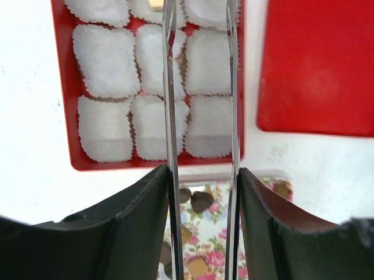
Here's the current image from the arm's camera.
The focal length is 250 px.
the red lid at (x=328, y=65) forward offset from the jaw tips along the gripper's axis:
23.3 cm
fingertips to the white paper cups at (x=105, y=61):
22.7 cm
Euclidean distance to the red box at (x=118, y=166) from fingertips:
18.9 cm
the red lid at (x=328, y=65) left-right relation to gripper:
right
